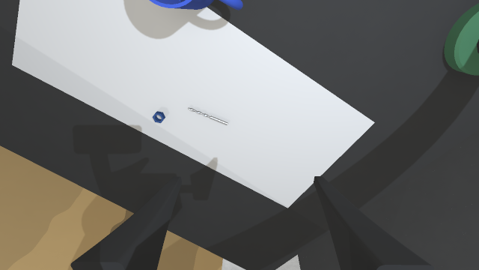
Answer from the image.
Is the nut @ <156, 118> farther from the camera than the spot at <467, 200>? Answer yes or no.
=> no
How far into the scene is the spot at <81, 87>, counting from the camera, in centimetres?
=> About 35.4 cm.
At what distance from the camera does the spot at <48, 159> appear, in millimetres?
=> About 425 mm from the camera.
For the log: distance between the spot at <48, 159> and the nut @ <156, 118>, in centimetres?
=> It comes to 24.1 cm.
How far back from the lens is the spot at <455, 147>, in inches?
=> About 20.8 in from the camera.
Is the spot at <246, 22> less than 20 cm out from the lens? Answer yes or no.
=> no
